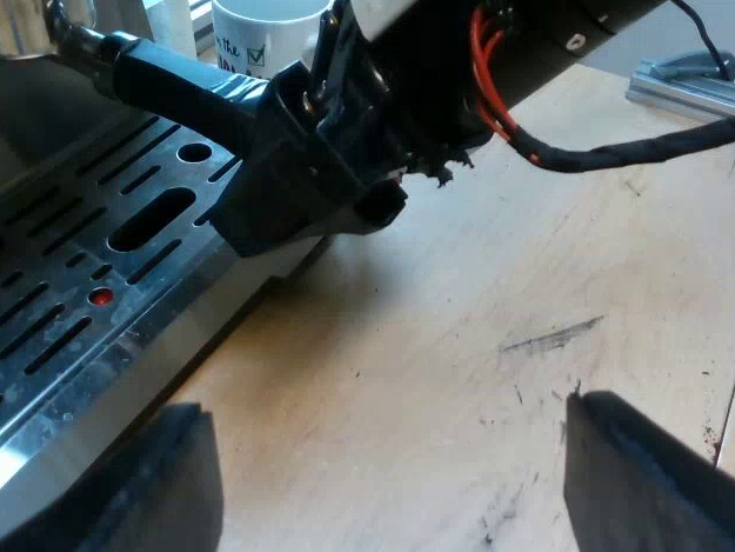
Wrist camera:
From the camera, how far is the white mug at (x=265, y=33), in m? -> 0.451 m.
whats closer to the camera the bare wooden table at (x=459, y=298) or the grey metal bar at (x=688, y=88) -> The bare wooden table.
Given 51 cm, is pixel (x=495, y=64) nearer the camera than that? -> Yes.
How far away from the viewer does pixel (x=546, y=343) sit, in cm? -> 39.6 cm.
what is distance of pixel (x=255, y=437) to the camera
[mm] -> 344 mm.
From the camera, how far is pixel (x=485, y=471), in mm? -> 337 mm.
